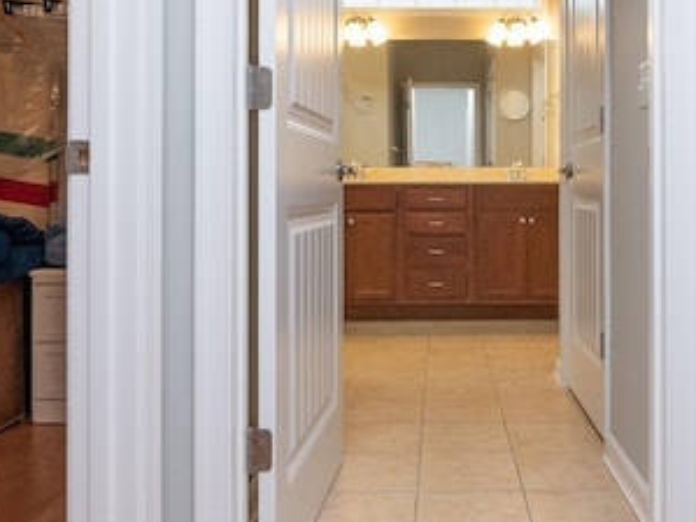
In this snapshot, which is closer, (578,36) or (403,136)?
(578,36)

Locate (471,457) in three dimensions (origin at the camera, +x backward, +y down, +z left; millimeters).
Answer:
(-2454, 617, -400)

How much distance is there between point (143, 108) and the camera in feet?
4.22

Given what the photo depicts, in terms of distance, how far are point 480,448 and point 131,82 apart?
1734 mm

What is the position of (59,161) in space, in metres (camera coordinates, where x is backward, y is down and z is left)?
(-3.37, -0.43, 1.18)

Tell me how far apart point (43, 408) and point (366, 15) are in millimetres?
3107

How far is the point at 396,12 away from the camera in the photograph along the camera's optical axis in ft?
16.2

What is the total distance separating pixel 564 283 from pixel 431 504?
137 centimetres

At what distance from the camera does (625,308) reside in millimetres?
2137

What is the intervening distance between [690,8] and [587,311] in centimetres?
170

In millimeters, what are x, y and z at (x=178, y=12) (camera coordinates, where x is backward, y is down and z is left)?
(-1336, -430, 288)

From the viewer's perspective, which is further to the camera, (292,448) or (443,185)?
(443,185)

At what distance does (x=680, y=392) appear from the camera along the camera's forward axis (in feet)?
4.15

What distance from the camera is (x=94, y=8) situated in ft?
4.13

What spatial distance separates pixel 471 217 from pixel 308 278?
2.66 metres

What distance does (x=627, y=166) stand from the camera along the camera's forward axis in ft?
6.77

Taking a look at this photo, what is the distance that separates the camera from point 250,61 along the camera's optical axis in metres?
1.54

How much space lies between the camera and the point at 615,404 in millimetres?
2241

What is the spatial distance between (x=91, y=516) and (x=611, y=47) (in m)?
1.82

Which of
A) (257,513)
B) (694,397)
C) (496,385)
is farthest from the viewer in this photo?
(496,385)

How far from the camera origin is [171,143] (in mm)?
1352

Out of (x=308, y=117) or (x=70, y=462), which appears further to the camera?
(x=308, y=117)

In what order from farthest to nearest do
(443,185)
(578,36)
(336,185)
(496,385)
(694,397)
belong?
(443,185)
(496,385)
(578,36)
(336,185)
(694,397)
